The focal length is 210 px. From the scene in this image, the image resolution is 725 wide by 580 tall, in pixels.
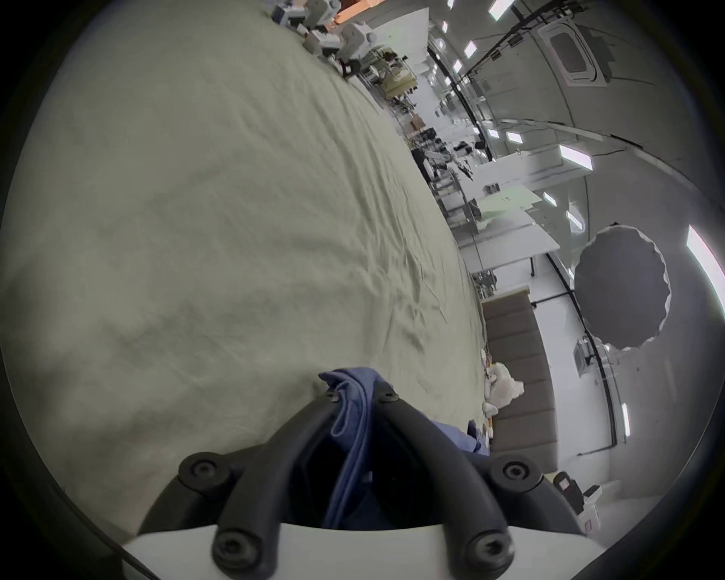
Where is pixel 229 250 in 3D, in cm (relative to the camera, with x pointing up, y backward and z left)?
(2.8, -13.1, 9.5)

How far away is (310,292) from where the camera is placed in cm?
18.4

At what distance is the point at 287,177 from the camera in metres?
0.196

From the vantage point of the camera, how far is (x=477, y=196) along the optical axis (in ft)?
15.958

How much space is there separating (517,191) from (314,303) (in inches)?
193.78

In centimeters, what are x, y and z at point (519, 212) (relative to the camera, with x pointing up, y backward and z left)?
(150.1, -320.1, -299.6)

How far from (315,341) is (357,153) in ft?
1.176

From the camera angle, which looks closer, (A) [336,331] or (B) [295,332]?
(B) [295,332]

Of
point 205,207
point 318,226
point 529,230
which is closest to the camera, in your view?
point 205,207

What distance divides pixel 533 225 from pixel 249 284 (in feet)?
13.114

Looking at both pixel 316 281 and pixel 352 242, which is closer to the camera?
pixel 316 281

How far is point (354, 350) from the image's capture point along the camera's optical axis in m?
0.210

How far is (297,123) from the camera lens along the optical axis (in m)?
0.230

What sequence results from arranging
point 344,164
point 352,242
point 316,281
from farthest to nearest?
point 344,164, point 352,242, point 316,281

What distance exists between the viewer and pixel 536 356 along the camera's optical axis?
0.848 meters

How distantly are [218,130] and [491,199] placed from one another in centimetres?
474.5

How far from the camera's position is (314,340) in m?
0.173

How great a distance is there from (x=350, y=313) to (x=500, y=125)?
8.017m

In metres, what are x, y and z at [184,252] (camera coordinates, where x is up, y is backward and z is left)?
(0.024, -0.103, 0.113)

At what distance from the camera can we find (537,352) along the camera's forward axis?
85.8 centimetres

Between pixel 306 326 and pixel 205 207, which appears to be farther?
pixel 306 326

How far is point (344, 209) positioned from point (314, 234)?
0.082 meters

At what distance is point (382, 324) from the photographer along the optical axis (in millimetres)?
265
